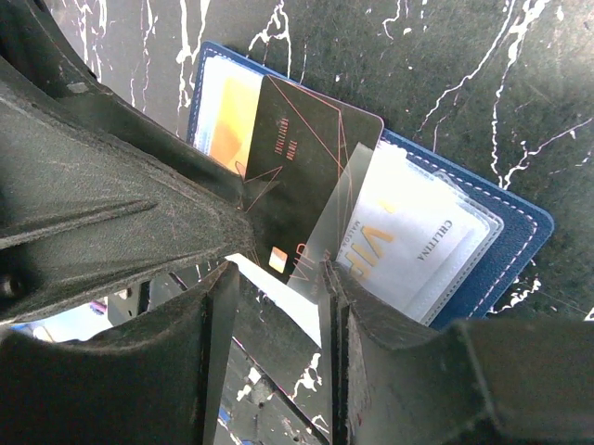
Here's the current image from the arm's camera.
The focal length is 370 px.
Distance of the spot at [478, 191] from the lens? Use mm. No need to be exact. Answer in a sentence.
The depth of the spot at [478, 191] is 115 mm.
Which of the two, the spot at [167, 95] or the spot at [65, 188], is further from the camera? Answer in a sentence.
In this photo, of the spot at [167, 95] and the spot at [65, 188], the more distant one is the spot at [167, 95].
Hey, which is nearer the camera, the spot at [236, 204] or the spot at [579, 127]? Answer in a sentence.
Measured from the camera, the closer of the spot at [236, 204] and the spot at [579, 127] is the spot at [579, 127].
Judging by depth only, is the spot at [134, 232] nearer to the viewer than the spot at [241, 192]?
Yep.
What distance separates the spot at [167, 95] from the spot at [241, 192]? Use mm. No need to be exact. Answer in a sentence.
Measured in 3D, the distance from the spot at [167, 95] to the spot at [241, 192] is 83 mm.
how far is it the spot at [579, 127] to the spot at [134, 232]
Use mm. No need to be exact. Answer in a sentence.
The distance from the spot at [579, 127] to the spot at [134, 232] is 131 mm.
